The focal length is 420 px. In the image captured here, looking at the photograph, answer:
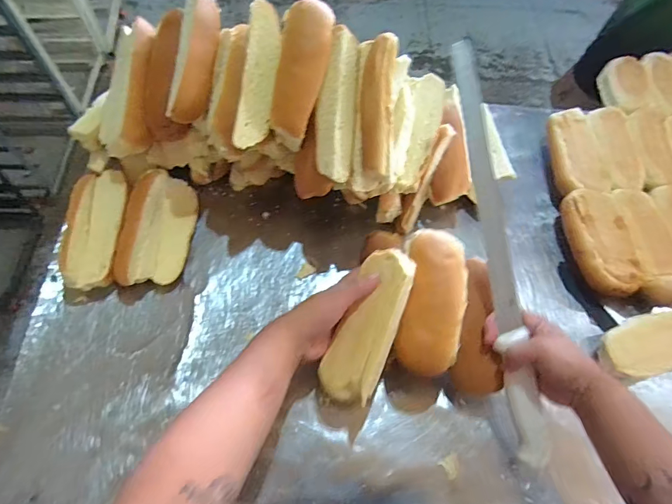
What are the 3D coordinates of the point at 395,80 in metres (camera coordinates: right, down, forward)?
(0.071, -0.203, 0.492)

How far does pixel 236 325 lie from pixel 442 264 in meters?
0.259

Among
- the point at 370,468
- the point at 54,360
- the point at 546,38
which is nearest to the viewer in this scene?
the point at 370,468

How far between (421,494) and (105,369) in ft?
1.245

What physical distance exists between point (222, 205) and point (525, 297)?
0.435 m

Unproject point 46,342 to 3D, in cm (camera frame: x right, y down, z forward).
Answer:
(-34.1, 10.6, 48.9)

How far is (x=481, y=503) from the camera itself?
1.407 ft

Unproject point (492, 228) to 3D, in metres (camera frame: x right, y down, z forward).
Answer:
(0.160, -0.024, 0.424)

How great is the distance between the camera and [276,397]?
37.1cm

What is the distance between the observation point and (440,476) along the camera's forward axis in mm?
439

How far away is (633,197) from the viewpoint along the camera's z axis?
0.568 metres

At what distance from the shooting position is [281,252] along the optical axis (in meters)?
0.564

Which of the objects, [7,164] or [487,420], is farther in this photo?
[7,164]

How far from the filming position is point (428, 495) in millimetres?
431

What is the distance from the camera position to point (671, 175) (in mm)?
580

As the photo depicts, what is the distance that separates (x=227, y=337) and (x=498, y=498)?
34.6 cm

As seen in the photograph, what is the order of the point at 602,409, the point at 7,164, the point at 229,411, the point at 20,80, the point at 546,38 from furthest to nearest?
the point at 546,38 > the point at 20,80 > the point at 7,164 > the point at 602,409 > the point at 229,411

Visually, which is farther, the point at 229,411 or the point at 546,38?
the point at 546,38

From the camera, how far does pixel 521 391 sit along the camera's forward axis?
1.395ft

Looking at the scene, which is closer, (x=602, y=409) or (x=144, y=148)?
(x=602, y=409)

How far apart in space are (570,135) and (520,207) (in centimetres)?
12.9

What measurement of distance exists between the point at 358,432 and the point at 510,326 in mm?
198

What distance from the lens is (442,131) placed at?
1.709ft
